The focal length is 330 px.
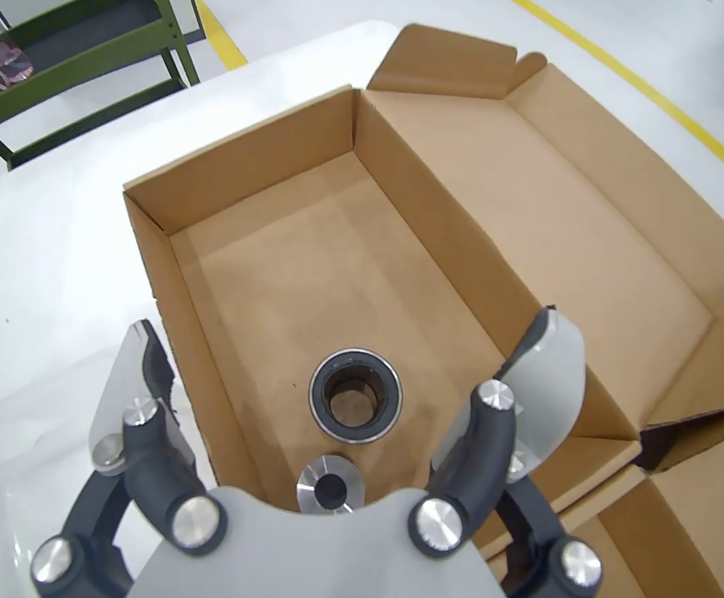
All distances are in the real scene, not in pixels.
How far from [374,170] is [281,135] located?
89 mm

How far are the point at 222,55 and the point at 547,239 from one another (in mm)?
1640

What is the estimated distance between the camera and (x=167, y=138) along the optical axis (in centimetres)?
33.8

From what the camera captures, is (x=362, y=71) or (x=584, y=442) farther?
(x=362, y=71)

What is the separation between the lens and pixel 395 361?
0.25 meters

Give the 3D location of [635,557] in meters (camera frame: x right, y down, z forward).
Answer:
(0.170, 0.160, 0.193)

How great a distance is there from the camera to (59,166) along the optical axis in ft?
1.07

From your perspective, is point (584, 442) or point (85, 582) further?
point (584, 442)

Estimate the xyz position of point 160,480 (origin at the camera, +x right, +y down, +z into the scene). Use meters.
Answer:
(-0.045, 0.040, 0.067)

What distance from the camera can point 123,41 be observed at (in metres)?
0.66

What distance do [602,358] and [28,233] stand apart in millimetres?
506

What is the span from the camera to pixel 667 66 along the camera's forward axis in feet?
4.45

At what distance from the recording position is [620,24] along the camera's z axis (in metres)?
1.47

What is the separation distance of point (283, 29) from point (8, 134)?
123.2cm

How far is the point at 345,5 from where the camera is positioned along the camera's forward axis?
146.6 centimetres

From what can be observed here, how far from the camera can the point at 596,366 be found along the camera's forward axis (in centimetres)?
18.5

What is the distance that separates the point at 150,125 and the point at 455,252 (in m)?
0.37

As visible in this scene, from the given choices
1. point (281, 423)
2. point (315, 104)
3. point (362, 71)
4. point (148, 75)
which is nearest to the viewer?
point (281, 423)

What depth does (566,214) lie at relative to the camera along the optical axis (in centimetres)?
26.9

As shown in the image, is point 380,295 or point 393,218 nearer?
point 380,295

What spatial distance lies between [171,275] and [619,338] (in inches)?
12.43

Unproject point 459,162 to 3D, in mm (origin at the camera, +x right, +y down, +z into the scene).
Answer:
(74, -105, 252)

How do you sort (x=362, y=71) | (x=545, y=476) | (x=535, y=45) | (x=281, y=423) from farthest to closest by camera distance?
(x=535, y=45), (x=362, y=71), (x=281, y=423), (x=545, y=476)
